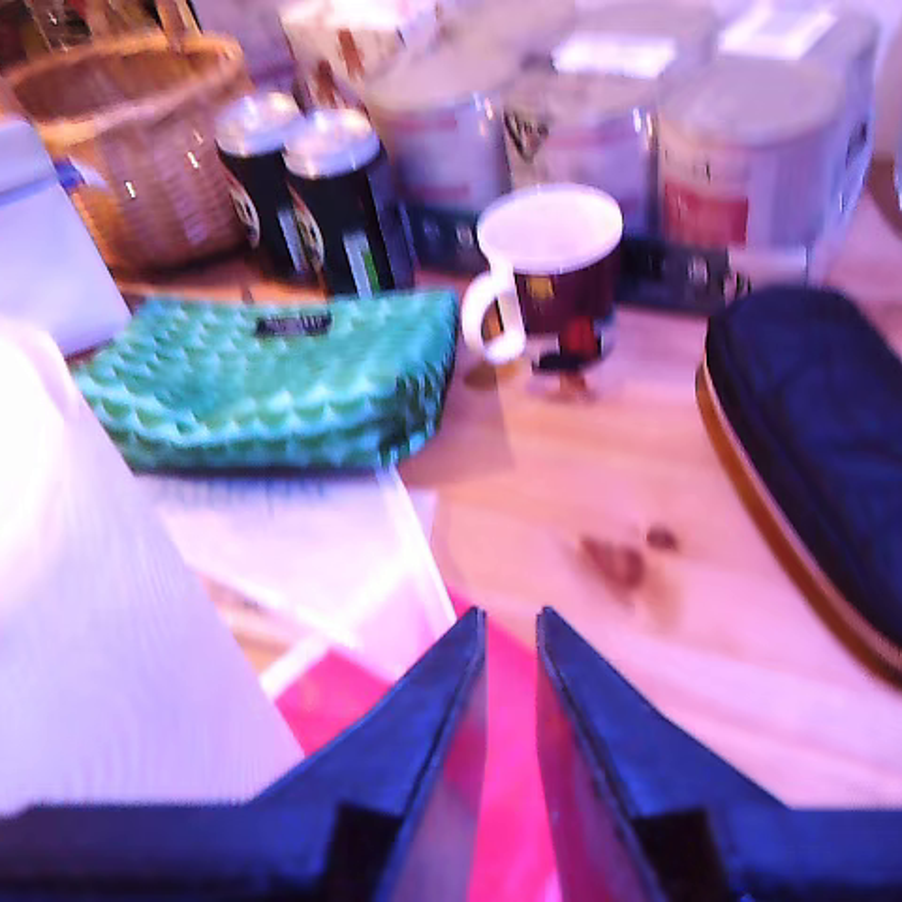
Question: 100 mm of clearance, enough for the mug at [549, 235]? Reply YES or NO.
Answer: YES

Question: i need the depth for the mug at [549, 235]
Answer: around 47.8 cm

